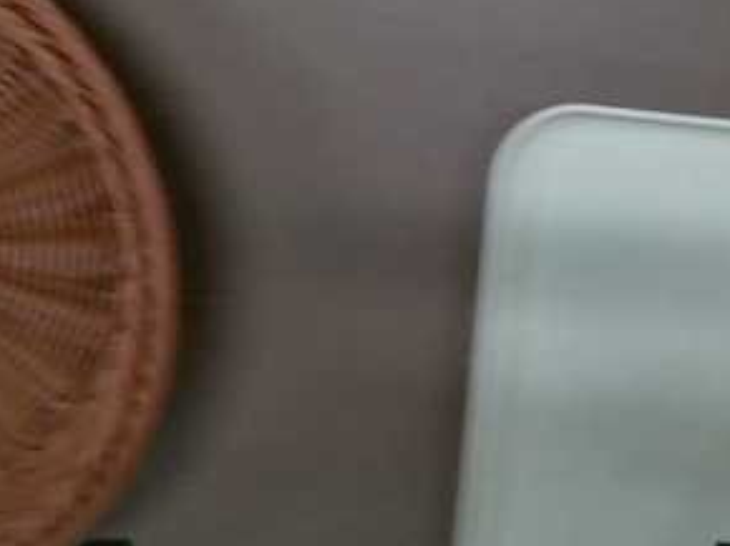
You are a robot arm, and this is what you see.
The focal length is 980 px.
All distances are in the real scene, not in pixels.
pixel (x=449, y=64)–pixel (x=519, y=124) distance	3.8 centimetres
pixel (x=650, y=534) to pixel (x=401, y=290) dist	15.5 centimetres
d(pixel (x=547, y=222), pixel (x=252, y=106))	13.3 centimetres
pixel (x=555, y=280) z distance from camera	40.8 centimetres
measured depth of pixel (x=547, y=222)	40.3 centimetres
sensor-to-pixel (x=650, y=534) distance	42.4 centimetres
